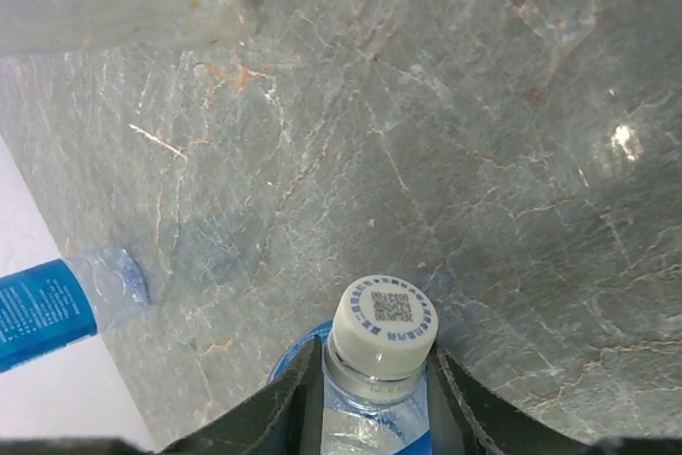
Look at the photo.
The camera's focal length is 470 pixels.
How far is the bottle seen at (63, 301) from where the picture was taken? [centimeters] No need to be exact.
33

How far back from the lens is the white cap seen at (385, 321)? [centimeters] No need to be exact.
13

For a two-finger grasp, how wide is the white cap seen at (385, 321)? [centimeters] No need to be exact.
3

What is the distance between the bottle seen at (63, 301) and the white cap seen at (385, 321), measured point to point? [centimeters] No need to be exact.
30

